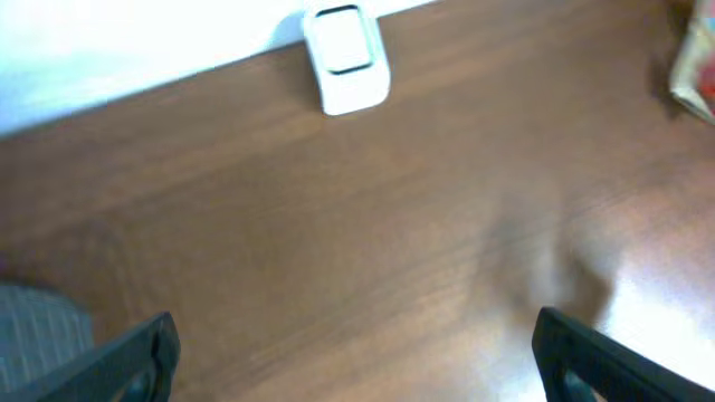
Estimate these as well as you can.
From the lens, point (x=379, y=317) is about 467 millimetres away.
Measured from the camera, point (x=127, y=156) is 491 millimetres away.
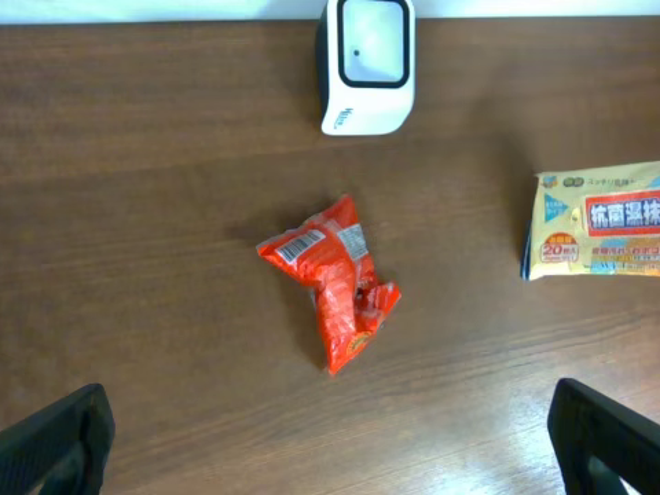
From the lens, point (x=455, y=457) is about 465 millimetres away.
Measured from the camera, point (x=315, y=198) is 470 millimetres away.
